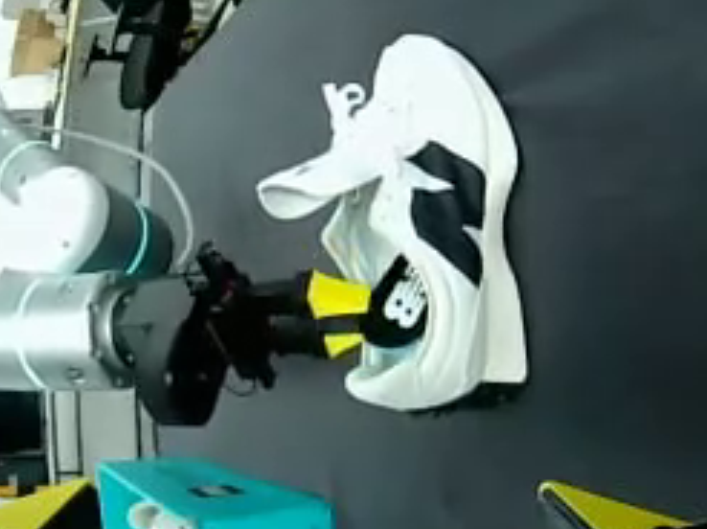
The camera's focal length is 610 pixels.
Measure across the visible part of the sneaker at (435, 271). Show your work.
Actual size ~ 25.0 cm
Edges: (348, 85), (489, 384)
Size in the image = sqrt((489 - 348)**2 + (384 - 85)**2) = 331 px
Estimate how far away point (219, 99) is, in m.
0.898
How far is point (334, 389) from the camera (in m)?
0.599
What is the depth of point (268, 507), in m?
0.578
